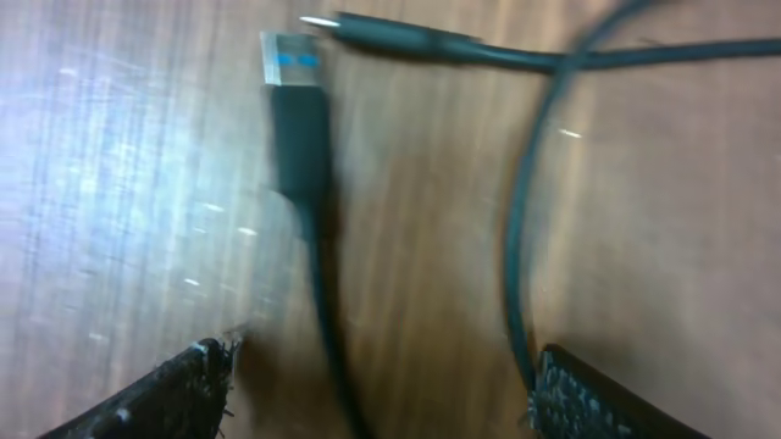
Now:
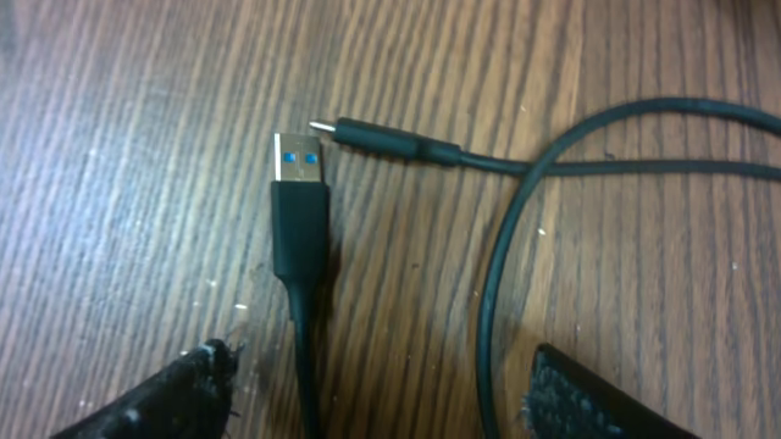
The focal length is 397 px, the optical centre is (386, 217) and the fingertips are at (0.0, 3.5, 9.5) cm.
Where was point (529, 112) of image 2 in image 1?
out of view
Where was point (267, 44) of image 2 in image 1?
out of view
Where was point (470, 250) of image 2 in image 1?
[494, 159]
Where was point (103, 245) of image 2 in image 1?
[90, 174]
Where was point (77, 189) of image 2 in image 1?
[55, 114]
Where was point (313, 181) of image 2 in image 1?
[310, 85]
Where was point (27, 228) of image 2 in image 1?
[8, 160]
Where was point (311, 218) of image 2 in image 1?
[312, 127]
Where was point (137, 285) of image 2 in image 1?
[132, 214]
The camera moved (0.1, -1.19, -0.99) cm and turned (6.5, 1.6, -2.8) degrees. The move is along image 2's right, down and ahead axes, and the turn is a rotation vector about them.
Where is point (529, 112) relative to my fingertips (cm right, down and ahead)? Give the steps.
In image 1: out of view, so can't triangulate
Depth ≈ 11.8 cm
Right of the camera = (x − centre x) × depth ÷ focal length = (529 − 386) × 11.8 ÷ 397 = 4.3 cm
Down from the camera = (y − centre y) × depth ÷ focal length = (112 − 217) × 11.8 ÷ 397 = -3.1 cm
From the fingertips = (right, down, depth) − fingertips = (4.3, -3.1, 11.8) − (0.0, 3.5, 9.5) = (4.3, -6.6, 2.3) cm
Would closing now pinch that exact spot? no
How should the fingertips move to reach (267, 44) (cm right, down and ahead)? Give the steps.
In image 1: out of view, so can't triangulate
Depth ≈ 11.9 cm
Right of the camera = (x − centre x) × depth ÷ focal length = (267 − 386) × 11.9 ÷ 397 = -3.6 cm
Down from the camera = (y − centre y) × depth ÷ focal length = (44 − 217) × 11.9 ÷ 397 = -5.2 cm
From the fingertips = (right, down, depth) − fingertips = (-3.6, -5.2, 11.9) − (0.0, 3.5, 9.5) = (-3.6, -8.7, 2.4) cm
Would closing now pinch that exact spot? no
